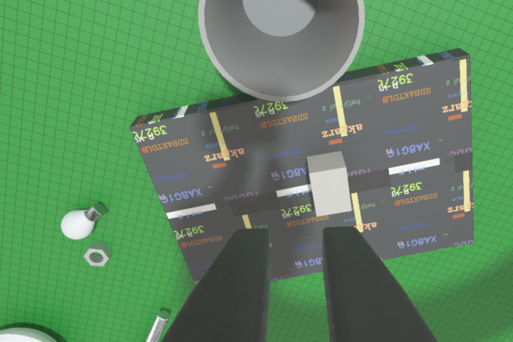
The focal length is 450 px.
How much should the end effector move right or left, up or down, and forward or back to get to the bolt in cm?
That's 13.5 cm left, 28.2 cm down and 25.1 cm forward.

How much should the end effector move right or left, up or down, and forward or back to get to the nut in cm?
That's 18.5 cm left, 20.7 cm down and 26.4 cm forward.

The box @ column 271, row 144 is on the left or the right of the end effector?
I'm going with left.

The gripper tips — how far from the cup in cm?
Roughly 25.2 cm.

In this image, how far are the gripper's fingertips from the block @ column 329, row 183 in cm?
That's about 24.8 cm.

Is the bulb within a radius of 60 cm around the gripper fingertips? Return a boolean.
True

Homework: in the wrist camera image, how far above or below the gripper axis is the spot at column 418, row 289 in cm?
Target offset 26.5 cm down.

